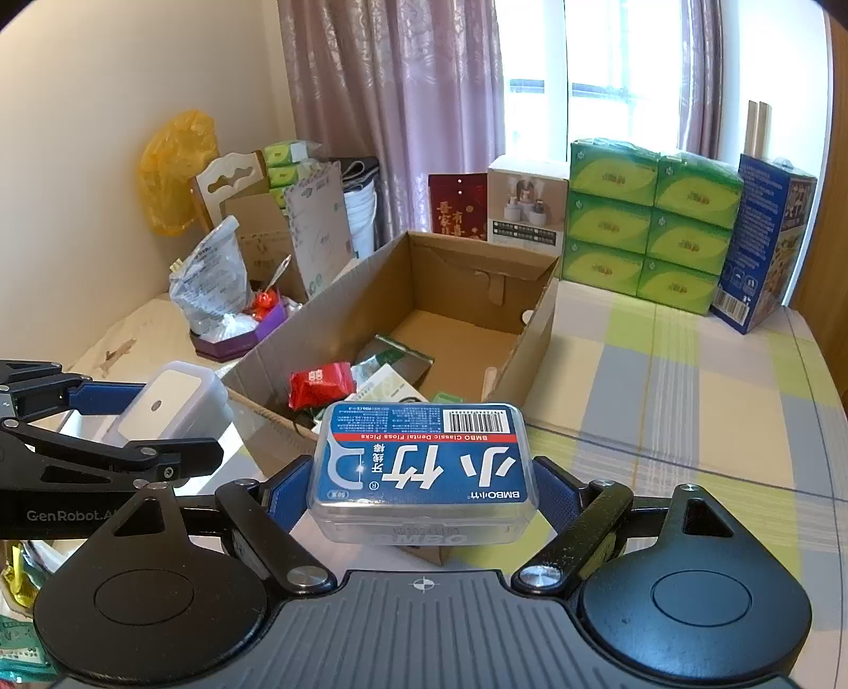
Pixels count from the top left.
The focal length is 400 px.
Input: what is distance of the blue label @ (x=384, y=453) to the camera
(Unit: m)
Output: 0.130 m
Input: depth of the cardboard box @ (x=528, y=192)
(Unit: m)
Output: 0.554 m
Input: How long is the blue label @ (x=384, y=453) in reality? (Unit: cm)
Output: 6.7 cm
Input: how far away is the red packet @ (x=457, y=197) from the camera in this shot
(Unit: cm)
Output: 61.0 cm
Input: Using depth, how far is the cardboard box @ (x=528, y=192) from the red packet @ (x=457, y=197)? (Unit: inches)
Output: 4.7 in
